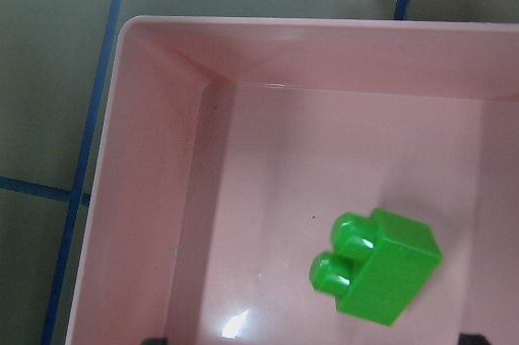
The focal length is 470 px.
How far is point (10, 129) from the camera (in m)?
0.44
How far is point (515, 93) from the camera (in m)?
0.30
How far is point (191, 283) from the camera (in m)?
0.37
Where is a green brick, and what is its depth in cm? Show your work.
Location: (387, 255)
Opposite edges: (348, 312), (401, 216)
Apparent size = sqrt((401 - 348)^2 + (312 - 216)^2) = 110 px
Actual size: about 7.0 cm
Distance = focal length * actual size / apparent size = 470 * 7.0 / 110 = 29.9 cm
